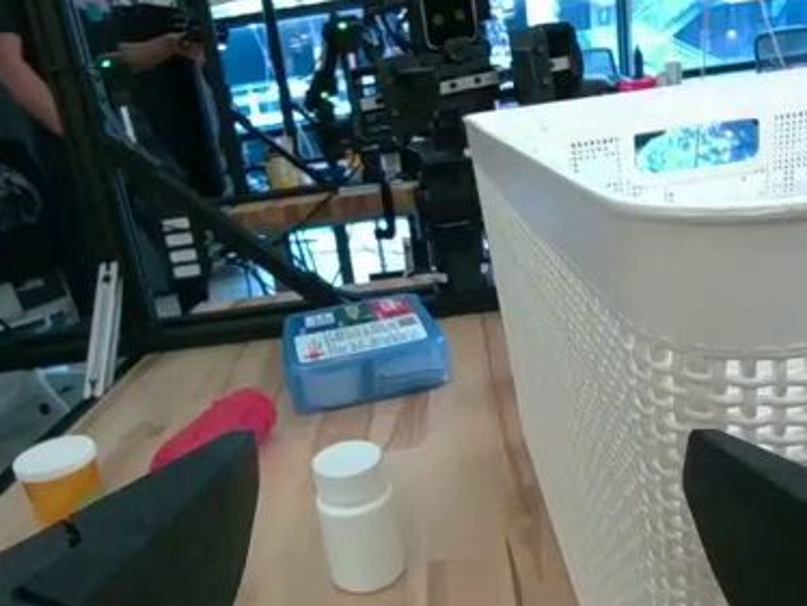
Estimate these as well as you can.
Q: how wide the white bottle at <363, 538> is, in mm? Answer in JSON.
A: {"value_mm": 37}
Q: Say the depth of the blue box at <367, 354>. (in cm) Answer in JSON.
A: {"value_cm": 58.2}
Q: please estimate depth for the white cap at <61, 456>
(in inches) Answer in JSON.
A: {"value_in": 16.5}
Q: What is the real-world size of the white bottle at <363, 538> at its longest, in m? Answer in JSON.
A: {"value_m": 0.079}
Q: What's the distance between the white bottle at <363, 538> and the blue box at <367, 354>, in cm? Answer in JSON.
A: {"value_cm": 24.3}
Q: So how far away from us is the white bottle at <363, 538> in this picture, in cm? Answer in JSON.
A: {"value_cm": 35.6}
